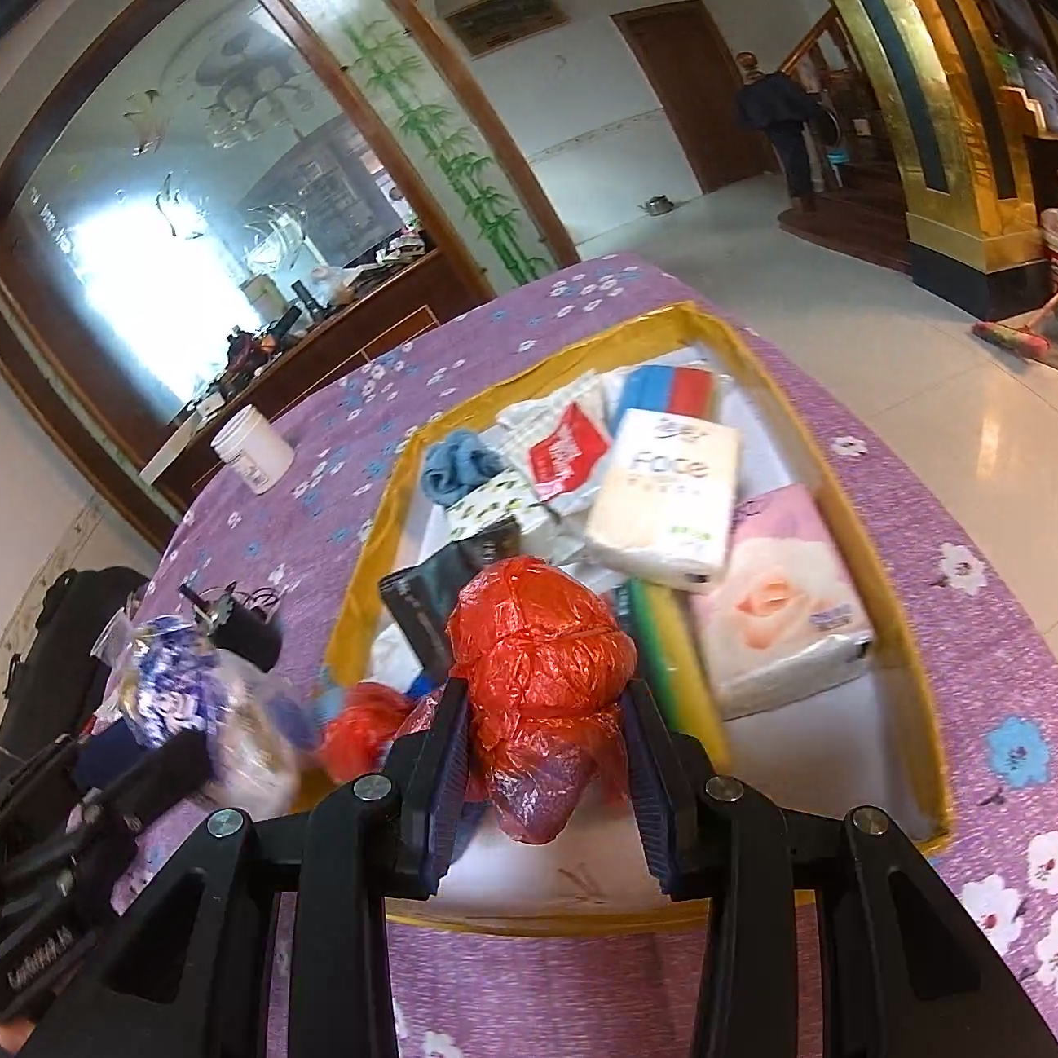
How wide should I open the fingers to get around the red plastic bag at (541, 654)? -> 3.6 cm or so.
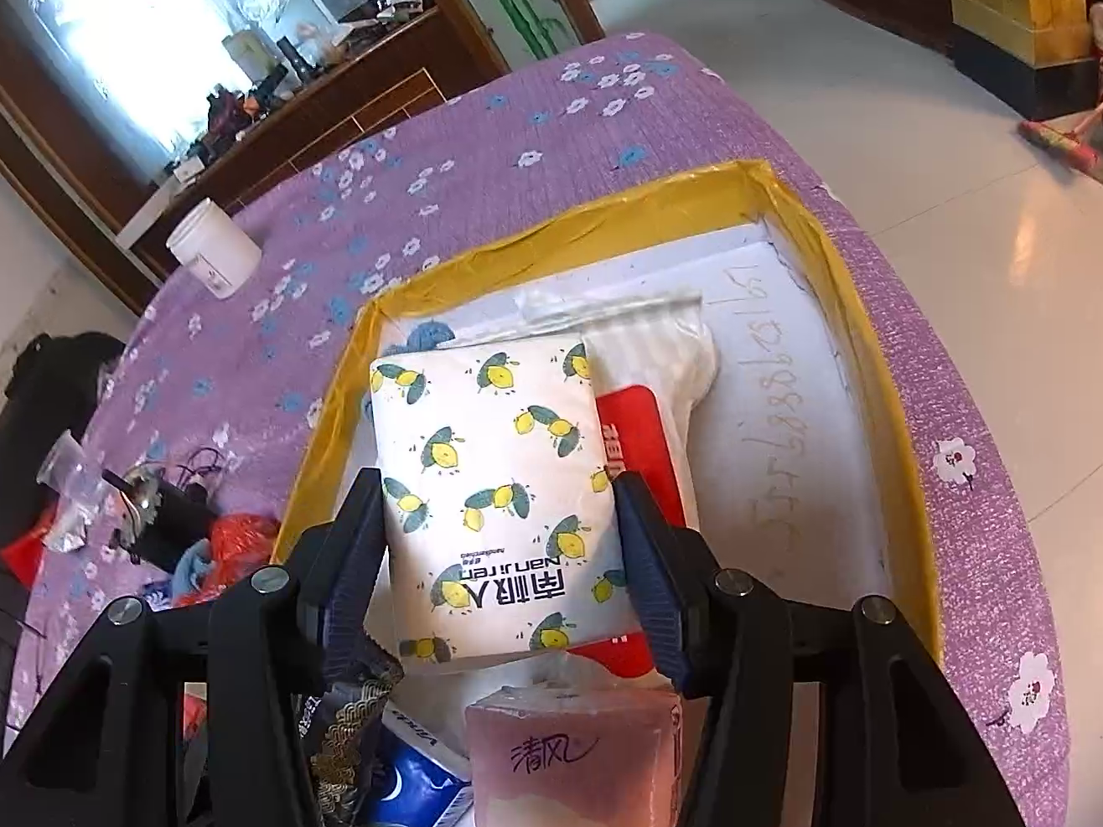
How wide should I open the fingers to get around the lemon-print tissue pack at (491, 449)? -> 4.9 cm or so.
